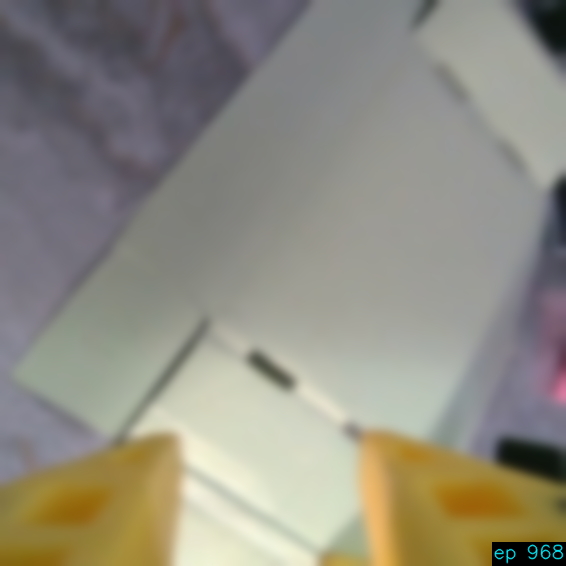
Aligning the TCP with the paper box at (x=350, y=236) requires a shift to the right.
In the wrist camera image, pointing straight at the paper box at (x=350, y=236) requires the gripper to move up.
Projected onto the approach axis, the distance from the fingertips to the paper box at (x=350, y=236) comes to 9.5 centimeters.
